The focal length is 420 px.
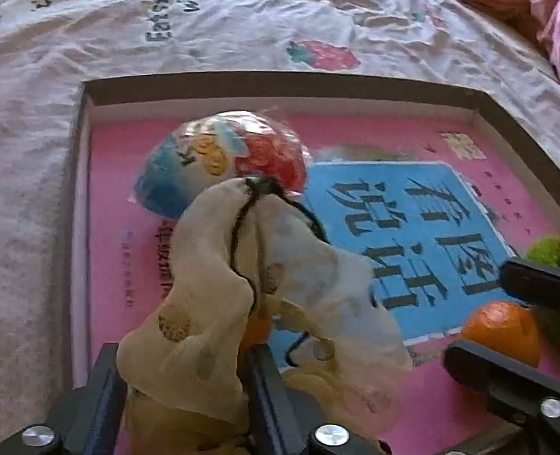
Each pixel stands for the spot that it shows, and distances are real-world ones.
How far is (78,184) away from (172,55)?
6.94 inches

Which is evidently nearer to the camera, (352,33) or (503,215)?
(503,215)

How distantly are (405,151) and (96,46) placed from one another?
244 millimetres

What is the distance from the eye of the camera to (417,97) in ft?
0.955

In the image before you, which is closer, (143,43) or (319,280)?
(319,280)

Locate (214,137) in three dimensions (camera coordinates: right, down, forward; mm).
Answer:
(-24, -34, 155)

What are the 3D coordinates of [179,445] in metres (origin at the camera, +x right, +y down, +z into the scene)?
(-0.023, 0.055, 0.094)

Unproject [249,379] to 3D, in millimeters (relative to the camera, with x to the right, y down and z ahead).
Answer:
(-7, 37, 99)

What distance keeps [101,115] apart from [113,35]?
133mm

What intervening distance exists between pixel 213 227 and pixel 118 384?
0.046 meters

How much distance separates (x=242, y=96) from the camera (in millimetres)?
249

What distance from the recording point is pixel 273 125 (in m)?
0.169

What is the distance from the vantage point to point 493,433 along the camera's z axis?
0.476 feet

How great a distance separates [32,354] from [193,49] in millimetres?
265

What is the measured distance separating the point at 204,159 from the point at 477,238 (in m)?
0.162

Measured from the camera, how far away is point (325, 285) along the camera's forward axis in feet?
0.424

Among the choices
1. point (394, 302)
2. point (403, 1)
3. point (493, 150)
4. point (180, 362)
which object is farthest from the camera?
point (403, 1)

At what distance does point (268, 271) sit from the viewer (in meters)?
0.121

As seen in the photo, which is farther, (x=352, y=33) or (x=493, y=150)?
(x=352, y=33)

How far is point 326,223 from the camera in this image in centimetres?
20.5

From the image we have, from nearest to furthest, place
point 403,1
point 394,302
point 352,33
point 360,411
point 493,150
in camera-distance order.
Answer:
point 360,411, point 394,302, point 493,150, point 352,33, point 403,1

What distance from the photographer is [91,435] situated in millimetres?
71

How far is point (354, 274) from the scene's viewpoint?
0.444 ft
